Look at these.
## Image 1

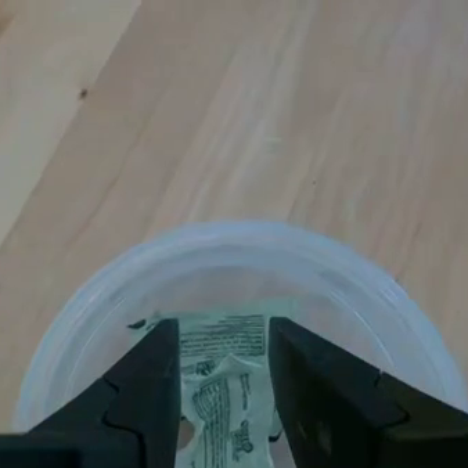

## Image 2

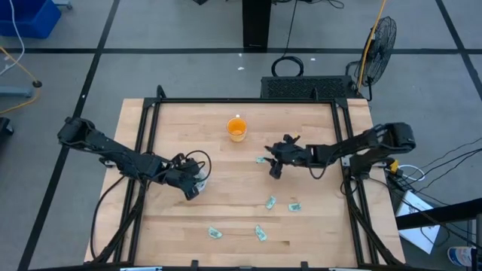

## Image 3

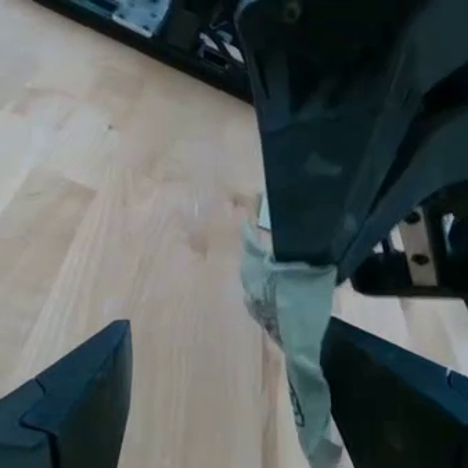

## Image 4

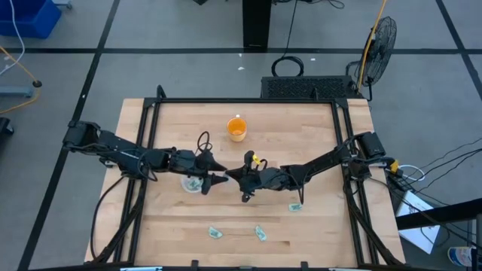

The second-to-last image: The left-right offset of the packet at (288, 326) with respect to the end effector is 1.2 cm to the right.
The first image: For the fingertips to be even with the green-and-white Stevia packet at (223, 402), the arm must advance 1.8 cm.
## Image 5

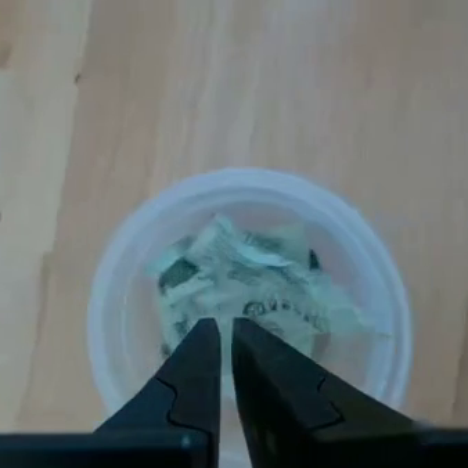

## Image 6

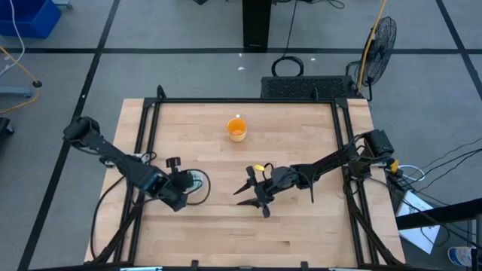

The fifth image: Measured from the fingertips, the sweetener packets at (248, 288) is 6.4 cm away.
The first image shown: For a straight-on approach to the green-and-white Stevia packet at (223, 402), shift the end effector 0.3 cm to the right and 3.5 cm down.
